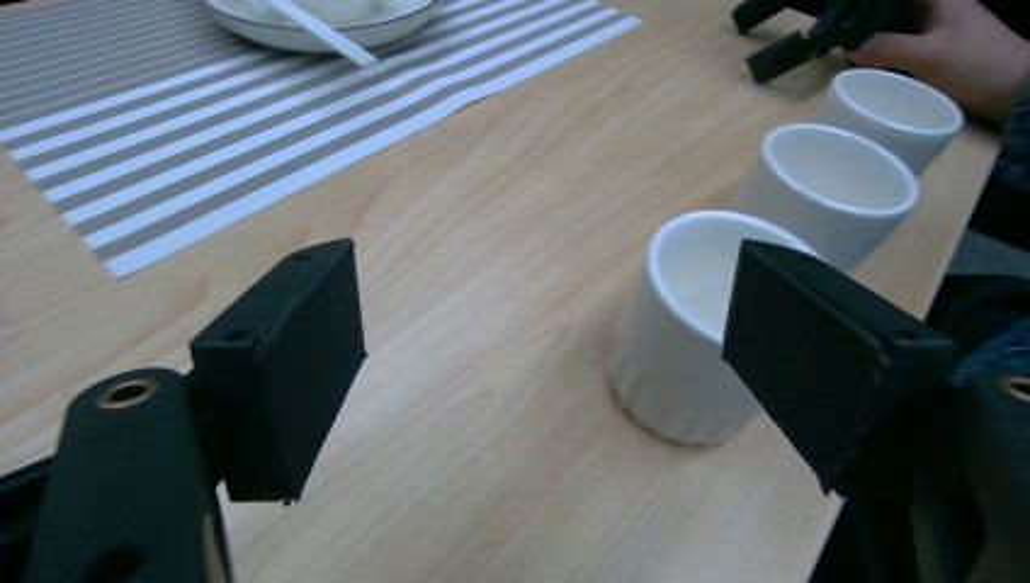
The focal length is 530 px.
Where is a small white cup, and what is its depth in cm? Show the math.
Pixel: (839, 212)
Edges: (760, 150), (892, 227)
Size in pixels = sqrt((892 - 760)^2 + (227 - 150)^2) = 153 px
Physical size ≈ 5.9 cm
Depth = focal length * physical size / size in pixels = 530 * 5.9 / 153 = 20.4 cm
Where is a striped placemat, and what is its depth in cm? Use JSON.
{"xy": [173, 125], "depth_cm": 30.9}
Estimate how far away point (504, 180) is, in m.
0.303
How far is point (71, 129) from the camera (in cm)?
29.7
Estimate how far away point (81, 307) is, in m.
0.221
